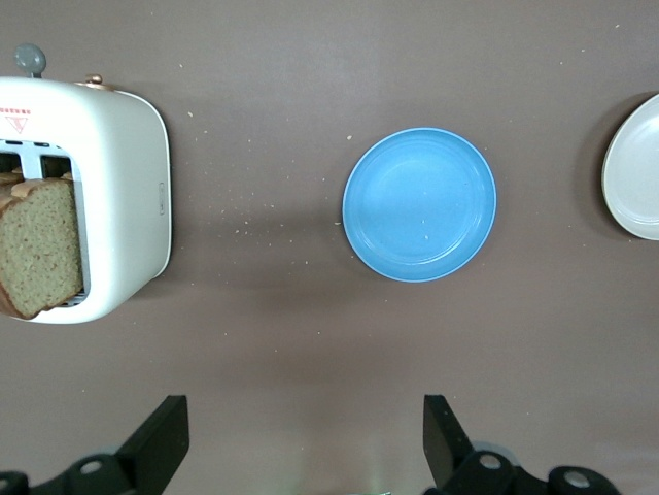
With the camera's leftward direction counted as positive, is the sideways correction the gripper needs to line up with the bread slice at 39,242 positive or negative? Positive
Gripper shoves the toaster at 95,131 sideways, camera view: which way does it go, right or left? Left
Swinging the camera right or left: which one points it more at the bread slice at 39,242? Left
